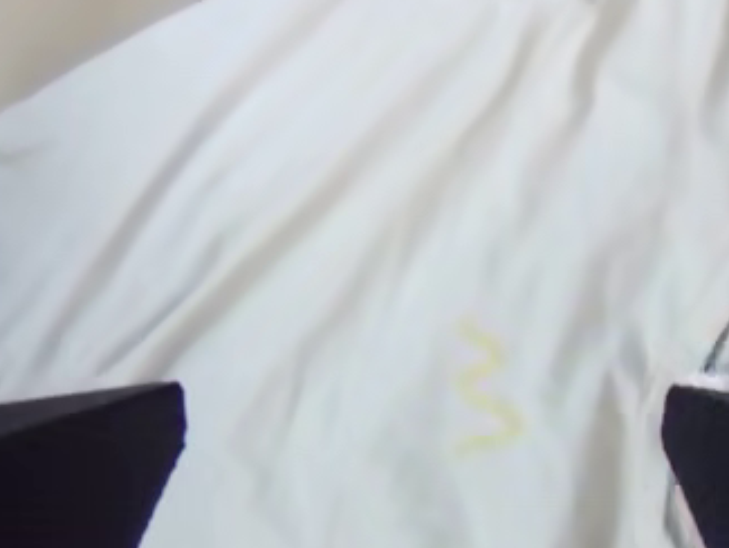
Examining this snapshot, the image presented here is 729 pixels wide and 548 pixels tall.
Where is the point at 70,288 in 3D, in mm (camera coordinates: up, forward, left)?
(-12, 483, 194)

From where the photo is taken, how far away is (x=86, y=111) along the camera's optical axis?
0.503 m

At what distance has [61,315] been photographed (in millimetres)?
485

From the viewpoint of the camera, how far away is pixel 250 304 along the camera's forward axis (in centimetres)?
40.3

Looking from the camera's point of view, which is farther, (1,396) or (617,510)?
(1,396)

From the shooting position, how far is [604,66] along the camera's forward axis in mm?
320

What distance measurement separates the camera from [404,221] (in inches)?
14.22

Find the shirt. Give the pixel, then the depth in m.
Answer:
[429, 234], 0.354 m

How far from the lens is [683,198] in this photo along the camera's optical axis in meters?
0.295

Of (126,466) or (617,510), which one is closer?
(126,466)

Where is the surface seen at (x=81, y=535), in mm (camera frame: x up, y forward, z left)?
(-30, 80, 32)

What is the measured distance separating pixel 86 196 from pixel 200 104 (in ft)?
0.361

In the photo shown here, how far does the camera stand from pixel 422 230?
1.168 ft

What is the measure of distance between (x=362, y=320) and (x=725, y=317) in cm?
16.6

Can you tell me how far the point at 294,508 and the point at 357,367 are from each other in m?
0.080

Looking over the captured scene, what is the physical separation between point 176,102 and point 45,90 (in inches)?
5.97

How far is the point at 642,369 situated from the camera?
0.966 ft

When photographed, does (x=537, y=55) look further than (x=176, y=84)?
No
